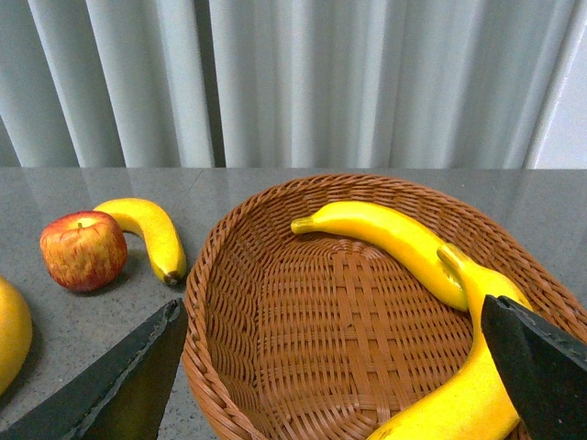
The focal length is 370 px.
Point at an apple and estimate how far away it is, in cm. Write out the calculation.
Position in the image: (84, 251)
Edge pixels: (72, 213), (97, 288)
Size in pixels = √((97 − 72)² + (288 − 213)²) = 79 px
Physical size ≈ 7.3 cm
Depth = focal length × physical size ÷ size in pixels = 370 × 7.3 ÷ 79 = 34.2 cm
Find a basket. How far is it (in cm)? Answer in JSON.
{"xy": [316, 338], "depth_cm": 27.5}
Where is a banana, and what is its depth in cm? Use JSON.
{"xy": [141, 217], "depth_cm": 39.3}
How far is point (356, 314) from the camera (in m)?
0.297
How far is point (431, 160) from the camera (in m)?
0.637
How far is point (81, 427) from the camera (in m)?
0.059
